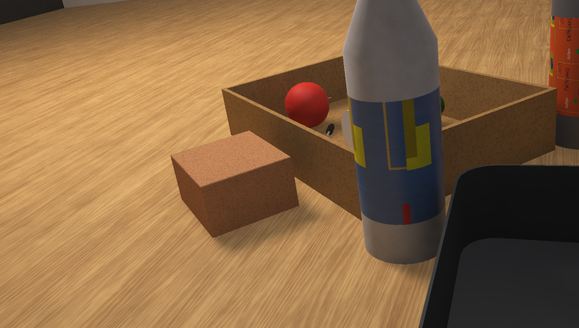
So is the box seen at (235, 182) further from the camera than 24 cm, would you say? yes
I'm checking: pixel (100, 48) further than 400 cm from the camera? no
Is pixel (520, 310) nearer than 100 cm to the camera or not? yes
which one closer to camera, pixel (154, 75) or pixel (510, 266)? pixel (510, 266)
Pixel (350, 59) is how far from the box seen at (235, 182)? 20.0 cm
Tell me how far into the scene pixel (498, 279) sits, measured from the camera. 44.6 cm
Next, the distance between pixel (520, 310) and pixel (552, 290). 3.6 cm
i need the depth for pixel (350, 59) 43.7 cm
